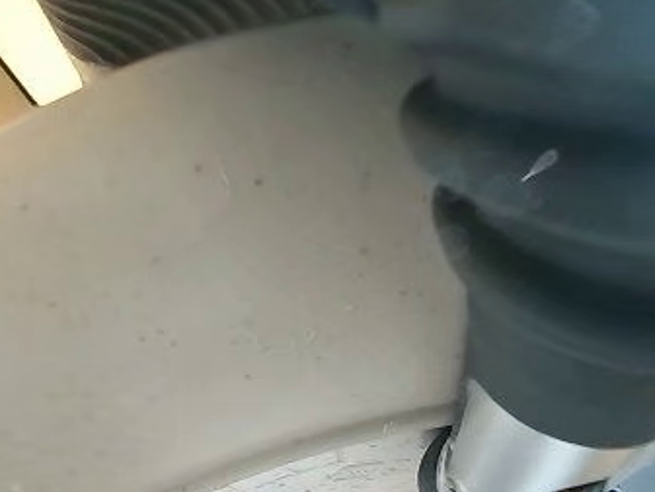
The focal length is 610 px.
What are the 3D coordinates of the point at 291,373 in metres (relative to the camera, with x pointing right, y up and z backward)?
(-0.006, -0.020, -0.092)

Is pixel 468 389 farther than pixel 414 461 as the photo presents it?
No

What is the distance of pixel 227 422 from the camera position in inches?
3.74

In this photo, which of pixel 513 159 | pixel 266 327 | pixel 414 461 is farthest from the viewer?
pixel 414 461

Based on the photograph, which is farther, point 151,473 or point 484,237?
point 151,473

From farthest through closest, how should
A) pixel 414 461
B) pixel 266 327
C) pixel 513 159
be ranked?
1. pixel 414 461
2. pixel 266 327
3. pixel 513 159

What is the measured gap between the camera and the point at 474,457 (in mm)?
99

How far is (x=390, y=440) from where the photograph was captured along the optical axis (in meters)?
0.114

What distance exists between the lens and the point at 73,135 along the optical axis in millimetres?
70

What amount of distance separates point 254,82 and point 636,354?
5.1 centimetres

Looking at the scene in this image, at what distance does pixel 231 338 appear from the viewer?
3.49 inches

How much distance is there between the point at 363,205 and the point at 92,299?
0.038 m

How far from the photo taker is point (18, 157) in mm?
72

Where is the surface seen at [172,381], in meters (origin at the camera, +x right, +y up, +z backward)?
(-0.024, -0.021, -0.090)

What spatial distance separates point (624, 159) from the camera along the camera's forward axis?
0.178ft

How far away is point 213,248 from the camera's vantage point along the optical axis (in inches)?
3.12

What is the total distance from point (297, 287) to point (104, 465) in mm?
47

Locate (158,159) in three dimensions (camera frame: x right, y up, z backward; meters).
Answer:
(-0.019, 0.009, -0.069)

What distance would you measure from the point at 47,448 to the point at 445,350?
0.066 m

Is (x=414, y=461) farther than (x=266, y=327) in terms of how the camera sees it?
Yes

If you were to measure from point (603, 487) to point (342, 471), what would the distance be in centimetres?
5.4

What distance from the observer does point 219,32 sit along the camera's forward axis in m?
0.069
